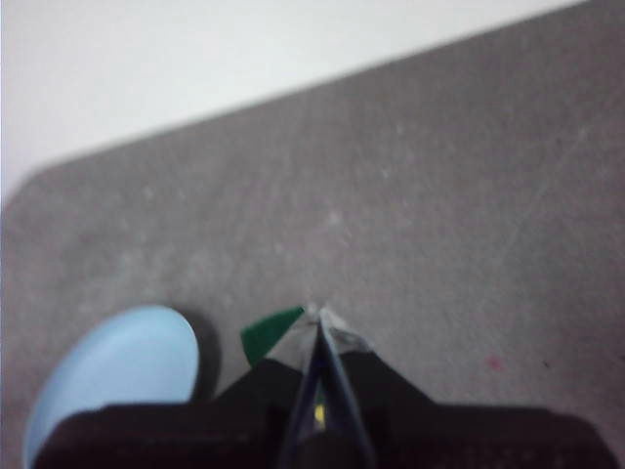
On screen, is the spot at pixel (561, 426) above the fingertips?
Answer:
no
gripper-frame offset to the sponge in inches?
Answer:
1.9 inches left, then 6.9 inches down, then 9.8 inches forward
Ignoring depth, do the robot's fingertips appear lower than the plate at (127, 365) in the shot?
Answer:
no
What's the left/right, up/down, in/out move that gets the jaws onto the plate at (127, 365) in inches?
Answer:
8.4 inches left, then 9.6 inches down, then 11.4 inches forward
